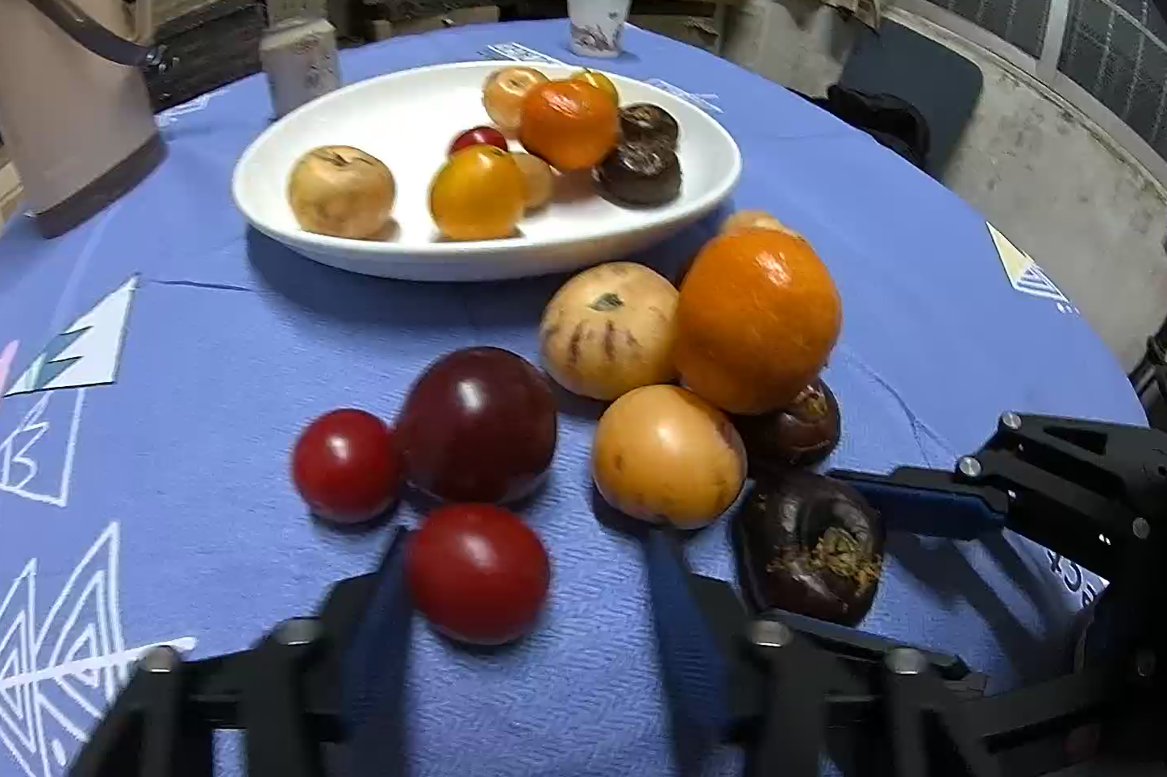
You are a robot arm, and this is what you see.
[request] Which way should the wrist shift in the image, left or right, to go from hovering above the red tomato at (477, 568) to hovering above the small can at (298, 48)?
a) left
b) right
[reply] a) left
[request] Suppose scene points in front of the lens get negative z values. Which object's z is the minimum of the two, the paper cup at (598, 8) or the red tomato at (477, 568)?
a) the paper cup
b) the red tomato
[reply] a) the paper cup
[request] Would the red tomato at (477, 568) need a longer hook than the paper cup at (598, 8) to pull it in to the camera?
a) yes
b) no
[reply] b) no
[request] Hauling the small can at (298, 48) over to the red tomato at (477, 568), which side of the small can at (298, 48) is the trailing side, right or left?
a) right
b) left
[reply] b) left
